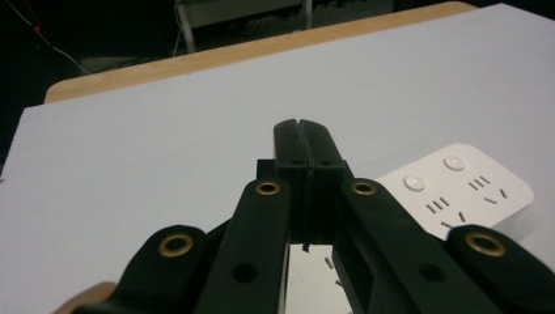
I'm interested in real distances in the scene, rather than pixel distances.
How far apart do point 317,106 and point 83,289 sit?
10.94 inches

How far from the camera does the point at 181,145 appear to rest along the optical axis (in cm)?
29.4

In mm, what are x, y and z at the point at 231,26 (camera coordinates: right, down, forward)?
(-336, -966, 2103)

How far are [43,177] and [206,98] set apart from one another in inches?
7.27

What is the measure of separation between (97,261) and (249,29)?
86.74 inches

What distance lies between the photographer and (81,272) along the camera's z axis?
0.659 ft

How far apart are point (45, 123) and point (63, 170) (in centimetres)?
9.9

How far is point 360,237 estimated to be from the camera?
0.064 meters

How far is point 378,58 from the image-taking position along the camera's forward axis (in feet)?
1.395

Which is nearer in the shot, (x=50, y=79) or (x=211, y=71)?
(x=211, y=71)

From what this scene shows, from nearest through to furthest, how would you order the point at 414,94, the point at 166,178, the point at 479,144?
the point at 166,178, the point at 479,144, the point at 414,94

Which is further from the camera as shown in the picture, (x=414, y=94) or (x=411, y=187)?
(x=414, y=94)

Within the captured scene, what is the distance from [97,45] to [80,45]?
3.45 inches

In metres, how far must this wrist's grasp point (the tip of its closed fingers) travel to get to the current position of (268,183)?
0.037

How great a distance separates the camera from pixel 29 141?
30.5cm

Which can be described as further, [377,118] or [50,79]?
[50,79]

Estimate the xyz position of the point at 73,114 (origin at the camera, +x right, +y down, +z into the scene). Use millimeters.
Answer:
(-245, -51, 340)

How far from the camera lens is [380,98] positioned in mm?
349

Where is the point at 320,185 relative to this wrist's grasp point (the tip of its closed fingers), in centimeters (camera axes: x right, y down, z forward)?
(0.2, 0.2, -3.1)

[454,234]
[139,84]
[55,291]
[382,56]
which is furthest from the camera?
[382,56]

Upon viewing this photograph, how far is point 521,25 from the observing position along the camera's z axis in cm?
50.0

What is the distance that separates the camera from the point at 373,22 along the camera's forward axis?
56.4cm

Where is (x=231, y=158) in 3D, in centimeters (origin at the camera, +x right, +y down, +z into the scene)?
(-4.4, 0.3, 27.9)

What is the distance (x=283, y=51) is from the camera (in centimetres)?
44.3

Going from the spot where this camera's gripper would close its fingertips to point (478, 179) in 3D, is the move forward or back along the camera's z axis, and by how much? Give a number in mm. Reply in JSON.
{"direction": "forward", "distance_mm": 97}

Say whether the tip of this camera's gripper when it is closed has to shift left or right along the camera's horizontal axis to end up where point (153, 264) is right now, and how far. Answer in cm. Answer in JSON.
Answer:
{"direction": "left", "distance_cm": 3.5}

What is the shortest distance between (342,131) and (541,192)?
17.9cm
